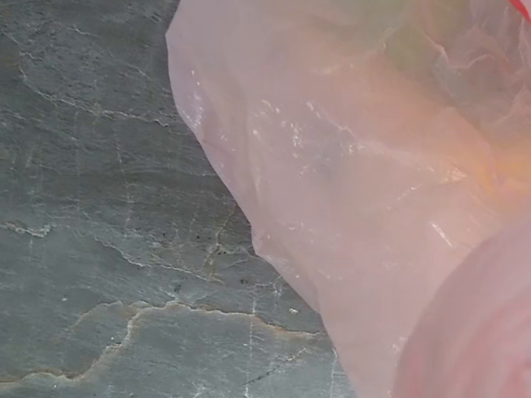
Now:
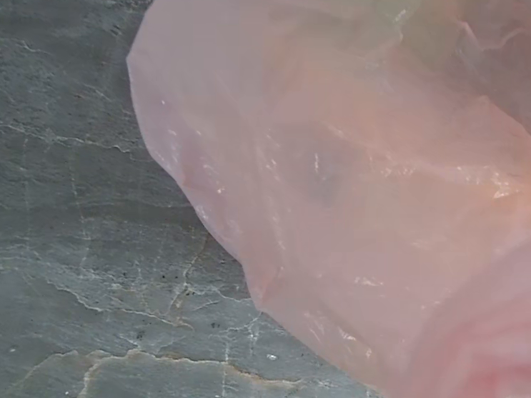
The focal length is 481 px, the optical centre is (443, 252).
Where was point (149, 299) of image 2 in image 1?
[185, 257]
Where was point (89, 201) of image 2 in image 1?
[132, 168]
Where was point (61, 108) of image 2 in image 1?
[108, 85]
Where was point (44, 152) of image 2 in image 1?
[93, 124]
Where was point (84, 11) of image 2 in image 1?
[128, 0]
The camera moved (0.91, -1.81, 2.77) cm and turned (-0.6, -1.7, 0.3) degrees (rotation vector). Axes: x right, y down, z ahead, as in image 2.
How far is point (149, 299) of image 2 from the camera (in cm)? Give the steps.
In image 1: (185, 257)
Lens distortion: small
Corrected for the turn = (185, 257) rotated by (0.6, 1.7, -0.3) degrees = (203, 253)
Parallax in x = 203 − 149 = 54 px
Pixels from centre = 203 − 443 = -240 px
Depth = (focal length × move right − pixels from centre × move ahead) / parallax = (481 × 0.91 − (-240) × 2.77) / 54 = (437.71 − (-664.8)) / 54 = 1102.51 / 54 = 20.4 cm
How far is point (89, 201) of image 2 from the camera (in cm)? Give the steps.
In image 1: (132, 168)
Lens distortion: small
Corrected for the turn = (132, 168) rotated by (0.6, 1.7, -0.3) degrees = (151, 166)
Parallax in x = 151 − 89 = 62 px
Pixels from centre = 151 − 443 = -292 px
Depth = (focal length × move right − pixels from centre × move ahead) / parallax = (481 × 0.91 − (-292) × 2.77) / 62 = (437.71 − (-808.84)) / 62 = 1246.55 / 62 = 20.1 cm
